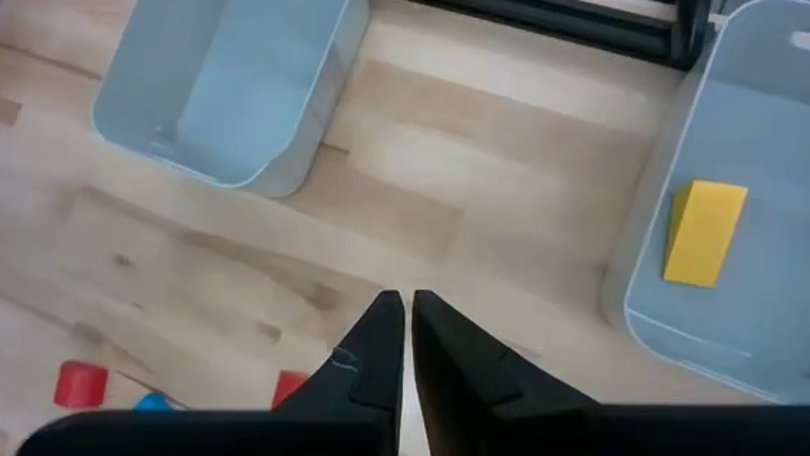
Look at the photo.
### Check the length of the yellow block.
It's about 6.6 cm long.

### what depth is the yellow block at
It's about 28.1 cm away.

